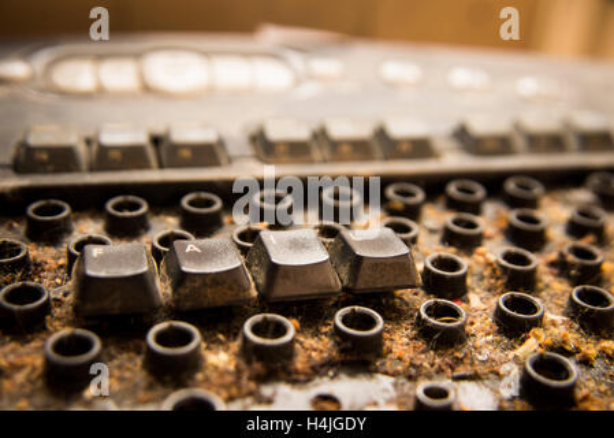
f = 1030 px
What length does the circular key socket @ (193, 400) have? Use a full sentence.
The estimate for the length of the circular key socket @ (193, 400) is 11 millimeters.
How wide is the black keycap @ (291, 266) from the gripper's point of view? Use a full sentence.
A gripper closing on the black keycap @ (291, 266) needs an opening of about 19 millimeters.
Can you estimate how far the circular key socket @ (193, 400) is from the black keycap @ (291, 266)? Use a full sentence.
The distance separating the black keycap @ (291, 266) and the circular key socket @ (193, 400) is roughly 37 millimeters.
